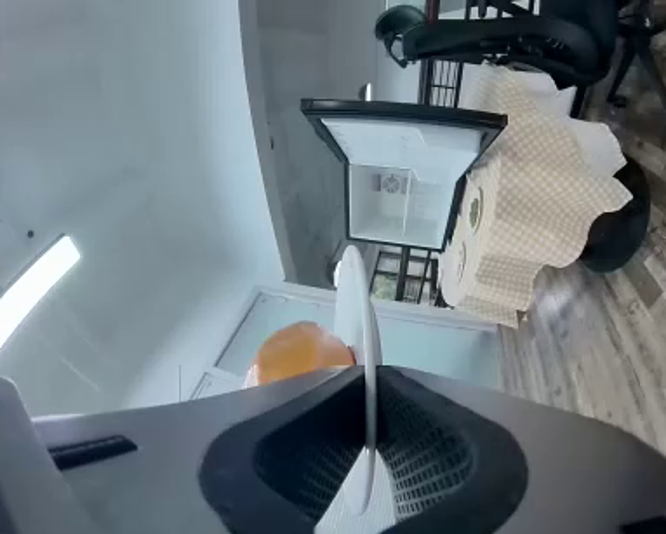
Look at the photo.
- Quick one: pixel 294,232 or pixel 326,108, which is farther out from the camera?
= pixel 294,232
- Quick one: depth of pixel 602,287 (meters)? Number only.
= 0.86
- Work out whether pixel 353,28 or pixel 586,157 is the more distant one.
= pixel 353,28
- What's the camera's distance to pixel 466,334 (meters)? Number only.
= 2.30
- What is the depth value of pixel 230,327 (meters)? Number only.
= 2.42
